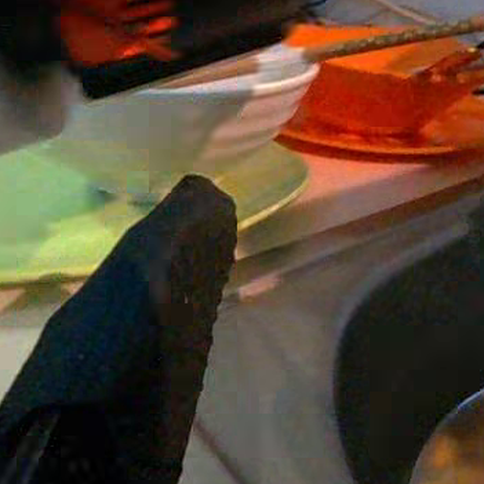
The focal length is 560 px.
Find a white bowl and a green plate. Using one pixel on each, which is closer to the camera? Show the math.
White bowl: at (134, 142), depth ≈ 21.1 cm
Green plate: at (29, 211), depth ≈ 24.0 cm
Compare the depths: 21.1 < 24.0
Closer to the camera: white bowl
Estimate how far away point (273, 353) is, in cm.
18.3
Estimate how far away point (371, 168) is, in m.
0.34
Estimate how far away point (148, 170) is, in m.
0.23
